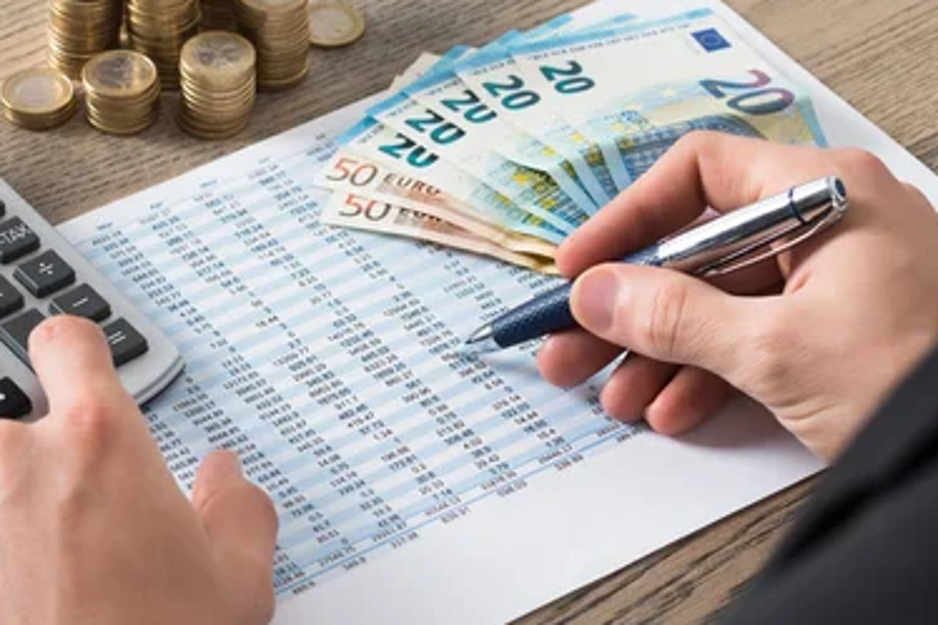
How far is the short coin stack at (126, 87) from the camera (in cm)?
113.6
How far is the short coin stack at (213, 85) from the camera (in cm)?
113.0
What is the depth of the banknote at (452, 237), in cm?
109.9
